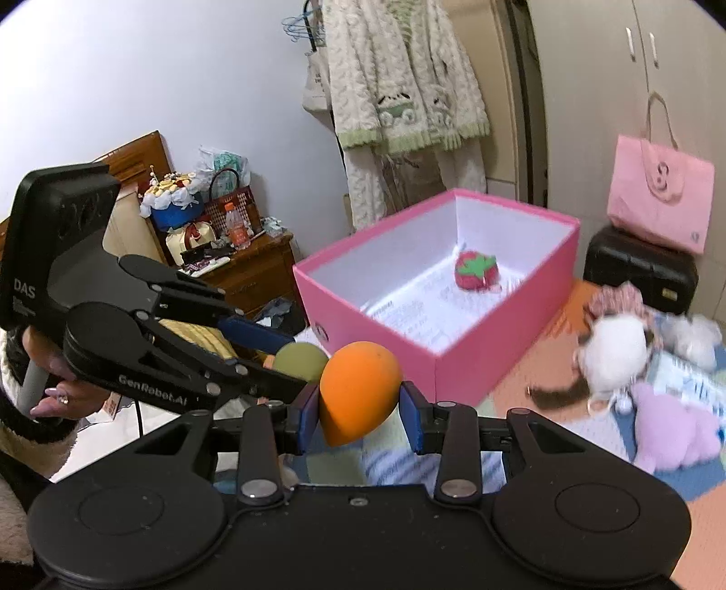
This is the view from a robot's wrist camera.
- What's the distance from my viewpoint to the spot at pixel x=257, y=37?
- about 106.2 cm
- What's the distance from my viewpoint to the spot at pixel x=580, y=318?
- about 36.2 cm
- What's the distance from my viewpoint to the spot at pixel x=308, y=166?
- about 150.8 cm
